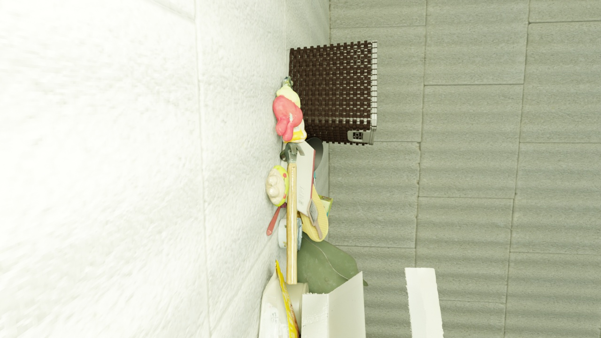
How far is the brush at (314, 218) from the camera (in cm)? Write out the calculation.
Edges: (314, 196), (320, 241)
Actual size parallel to the image plane: about 12.4 cm
Size in pixels = sqrt((320 - 314)^2 + (241 - 196)^2) = 45 px
Focal length: about 430 px
Depth = focal length * actual size / size in pixels = 430 * 12.4 / 45 = 118.5 cm
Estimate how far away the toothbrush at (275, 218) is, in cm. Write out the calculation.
Edges: (284, 202), (267, 235)
Actual size parallel to the image plane: about 8.8 cm
Size in pixels = sqrt((284 - 267)^2 + (235 - 202)^2) = 37 px
Depth = focal length * actual size / size in pixels = 430 * 8.8 / 37 = 102.3 cm
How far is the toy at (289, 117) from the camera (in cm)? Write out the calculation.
Edges: (284, 85), (291, 140)
Actual size parallel to the image plane: about 13.0 cm
Size in pixels = sqrt((291 - 284)^2 + (140 - 85)^2) = 55 px
Depth = focal length * actual size / size in pixels = 430 * 13.0 / 55 = 101.6 cm
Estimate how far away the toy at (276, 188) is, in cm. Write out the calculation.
Edges: (279, 165), (276, 206)
Actual size parallel to the image plane: about 9.0 cm
Size in pixels = sqrt((279 - 276)^2 + (206 - 165)^2) = 41 px
Depth = focal length * actual size / size in pixels = 430 * 9.0 / 41 = 94.4 cm
